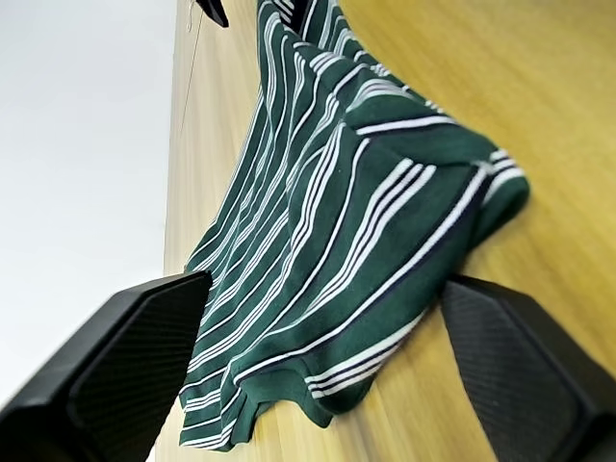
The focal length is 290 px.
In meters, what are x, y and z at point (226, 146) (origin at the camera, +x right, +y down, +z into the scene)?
(-0.103, -0.125, 0.350)

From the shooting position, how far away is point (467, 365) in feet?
0.25

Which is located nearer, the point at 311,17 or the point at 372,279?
the point at 372,279

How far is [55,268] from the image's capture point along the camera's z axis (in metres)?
0.60

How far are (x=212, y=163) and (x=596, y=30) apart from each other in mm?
389

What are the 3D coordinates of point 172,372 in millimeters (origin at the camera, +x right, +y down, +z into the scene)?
(-36, 32, 76)

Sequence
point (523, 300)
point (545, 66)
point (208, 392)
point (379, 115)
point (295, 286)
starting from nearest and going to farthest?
point (523, 300), point (545, 66), point (379, 115), point (295, 286), point (208, 392)

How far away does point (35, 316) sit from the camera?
0.55 m

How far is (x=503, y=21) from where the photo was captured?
0.324 feet

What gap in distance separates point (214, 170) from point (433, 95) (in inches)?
12.85

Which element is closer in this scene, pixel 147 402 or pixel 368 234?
pixel 147 402

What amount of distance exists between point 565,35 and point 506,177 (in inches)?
1.75

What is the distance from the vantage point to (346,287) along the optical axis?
0.13 metres

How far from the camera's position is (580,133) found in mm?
79

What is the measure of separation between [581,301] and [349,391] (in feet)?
0.29

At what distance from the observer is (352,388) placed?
0.418 ft

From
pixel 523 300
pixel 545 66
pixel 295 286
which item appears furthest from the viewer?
pixel 295 286

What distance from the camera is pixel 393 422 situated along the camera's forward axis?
0.12 meters

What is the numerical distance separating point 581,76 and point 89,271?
780 millimetres

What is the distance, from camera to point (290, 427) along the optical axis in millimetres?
171

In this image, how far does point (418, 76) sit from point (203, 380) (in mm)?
273

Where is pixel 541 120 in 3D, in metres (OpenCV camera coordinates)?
(0.068, -0.039, 0.087)
